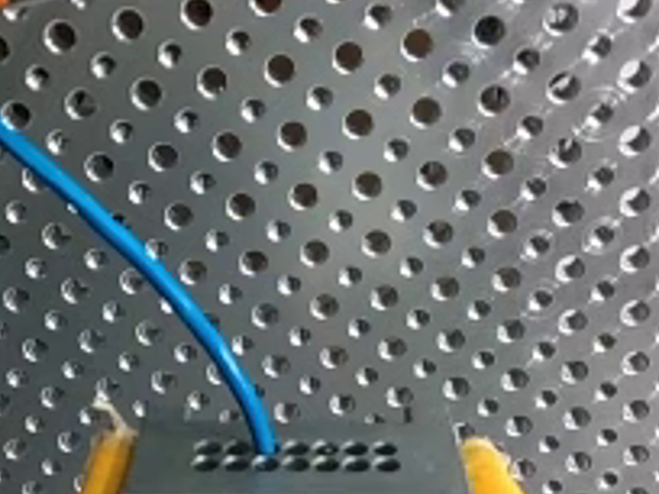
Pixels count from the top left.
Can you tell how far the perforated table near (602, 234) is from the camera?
316 mm.
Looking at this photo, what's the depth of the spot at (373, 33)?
283 mm.
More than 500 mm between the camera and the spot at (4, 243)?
Nope.
